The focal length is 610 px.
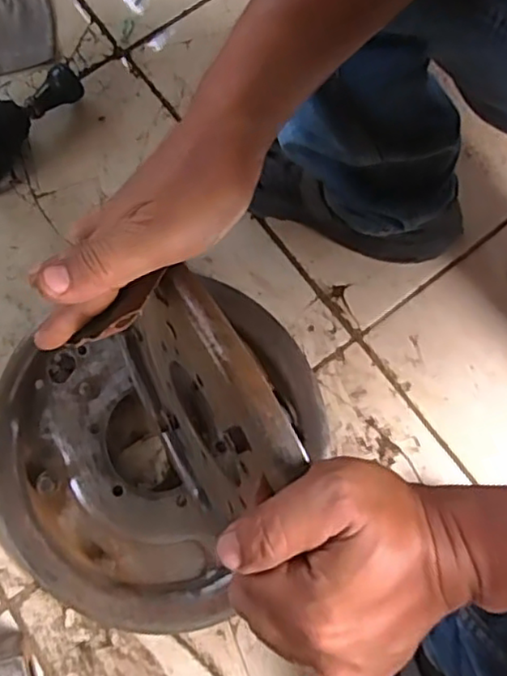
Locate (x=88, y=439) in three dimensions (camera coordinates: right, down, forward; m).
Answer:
(-0.154, 0.089, 0.570)

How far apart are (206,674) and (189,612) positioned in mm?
69

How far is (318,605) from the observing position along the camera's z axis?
277 mm

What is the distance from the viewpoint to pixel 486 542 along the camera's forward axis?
0.29m

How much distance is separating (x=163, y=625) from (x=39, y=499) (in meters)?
0.14

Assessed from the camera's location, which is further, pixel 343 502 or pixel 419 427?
pixel 419 427

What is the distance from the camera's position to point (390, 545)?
282mm

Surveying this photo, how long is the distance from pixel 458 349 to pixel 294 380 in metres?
0.17

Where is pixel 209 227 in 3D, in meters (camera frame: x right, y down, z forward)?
(-0.020, -0.050, 0.268)

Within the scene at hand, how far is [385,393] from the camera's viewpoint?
2.092 ft

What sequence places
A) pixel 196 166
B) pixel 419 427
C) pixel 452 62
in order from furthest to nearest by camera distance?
pixel 419 427 > pixel 452 62 > pixel 196 166

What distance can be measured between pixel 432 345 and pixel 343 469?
385 millimetres

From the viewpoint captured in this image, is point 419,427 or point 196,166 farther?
point 419,427

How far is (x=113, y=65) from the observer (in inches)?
25.02

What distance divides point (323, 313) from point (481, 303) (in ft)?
0.51

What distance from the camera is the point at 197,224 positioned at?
26.5cm

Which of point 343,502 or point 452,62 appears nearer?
point 343,502

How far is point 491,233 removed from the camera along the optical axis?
26.04 inches

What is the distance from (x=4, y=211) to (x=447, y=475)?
1.626 ft

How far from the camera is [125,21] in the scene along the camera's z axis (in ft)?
2.10

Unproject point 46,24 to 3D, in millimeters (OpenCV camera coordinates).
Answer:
(-234, -357, 622)

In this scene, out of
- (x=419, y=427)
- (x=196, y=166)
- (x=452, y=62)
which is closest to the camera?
(x=196, y=166)

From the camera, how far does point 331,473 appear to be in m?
0.29
